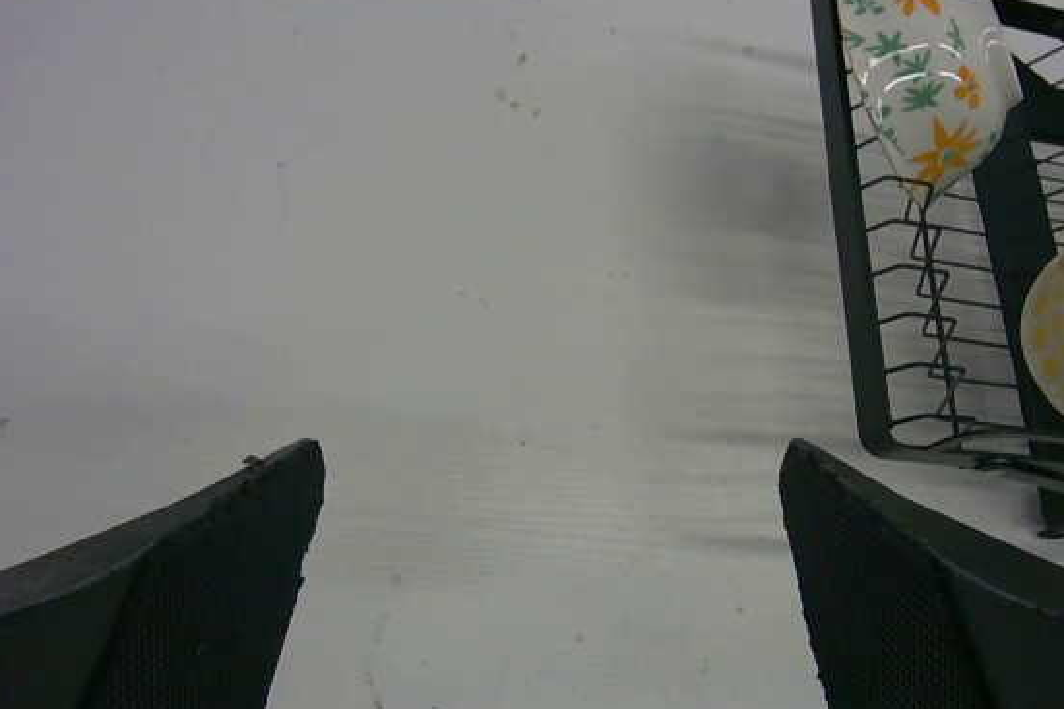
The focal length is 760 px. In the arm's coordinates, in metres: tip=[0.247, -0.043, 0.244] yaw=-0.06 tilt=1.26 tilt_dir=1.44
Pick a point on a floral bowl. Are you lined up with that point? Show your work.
Floral bowl: at (931, 64)
Where the gripper would land if it went straight down: (454, 609)
Offset right in the image ≈ 0.180 m
Offset up in the image ≈ 0.213 m
Image right, in the arm's axes = (cos(yaw), sin(yaw)) = (cos(-0.06), sin(-0.06)) = (0.998, -0.060)
Image up, in the arm's axes = (-sin(yaw), cos(yaw)) = (0.060, 0.998)
Move = offset right × image right + offset up × image up = 0.180 × (0.998, -0.060) + 0.213 × (0.060, 0.998) = (0.192, 0.202) m
Goal = tip + move = (0.247, -0.043) + (0.192, 0.202) = (0.439, 0.159) m
Length of the move = √(0.192² + 0.202²) = 0.279 m
Lined up (within 0.02 m)? 0.279 ≥ 0.02, so no
